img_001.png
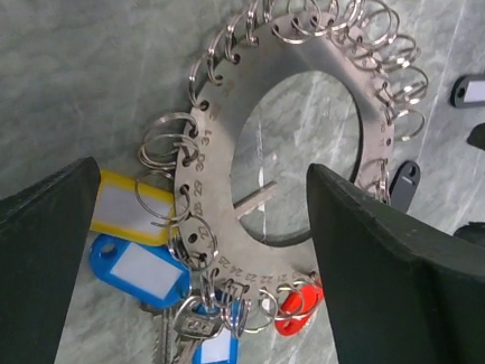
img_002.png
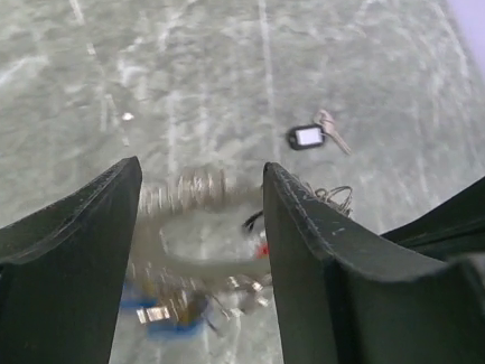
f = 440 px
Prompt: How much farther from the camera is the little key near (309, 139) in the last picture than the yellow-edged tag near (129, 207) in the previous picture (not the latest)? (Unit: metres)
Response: 0.245 meters

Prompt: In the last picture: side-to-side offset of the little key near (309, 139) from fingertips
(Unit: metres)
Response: right by 0.090 meters

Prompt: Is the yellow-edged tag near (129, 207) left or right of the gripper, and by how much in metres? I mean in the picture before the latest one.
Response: left by 0.028 meters

